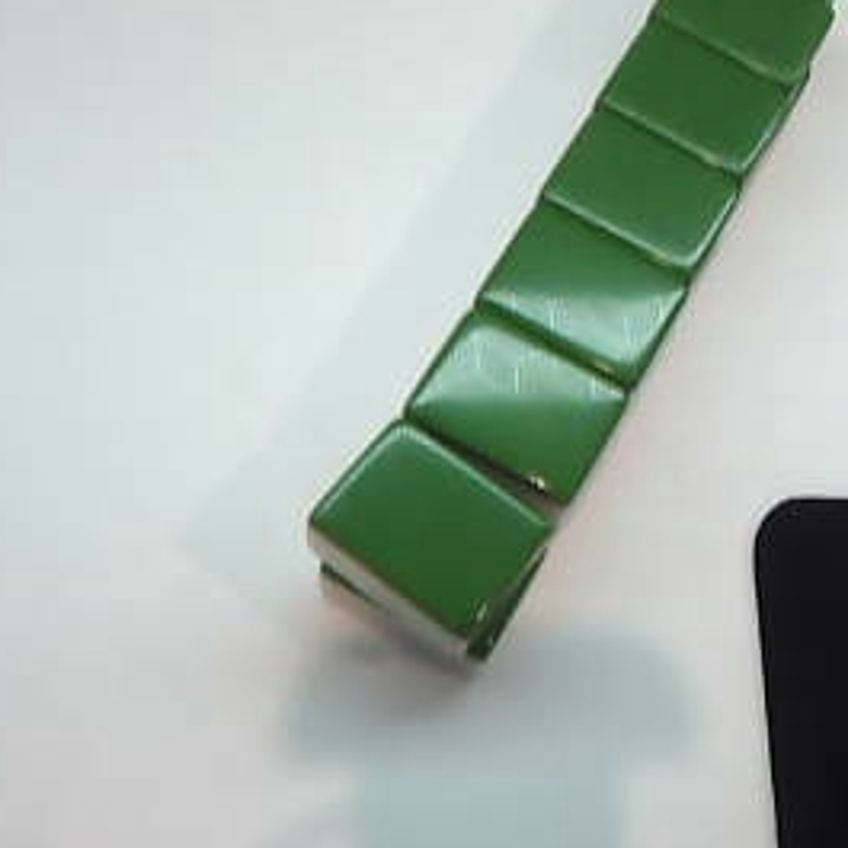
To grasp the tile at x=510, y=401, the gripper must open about 4.2 cm.
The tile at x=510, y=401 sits 32.9 cm from the camera.
